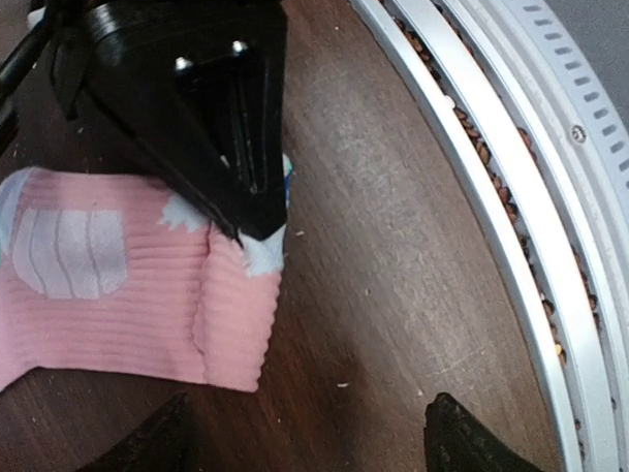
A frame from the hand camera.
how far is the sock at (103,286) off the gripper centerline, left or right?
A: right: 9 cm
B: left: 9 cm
B
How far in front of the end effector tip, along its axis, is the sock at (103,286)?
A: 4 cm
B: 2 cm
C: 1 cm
A
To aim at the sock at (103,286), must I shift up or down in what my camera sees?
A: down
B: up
B
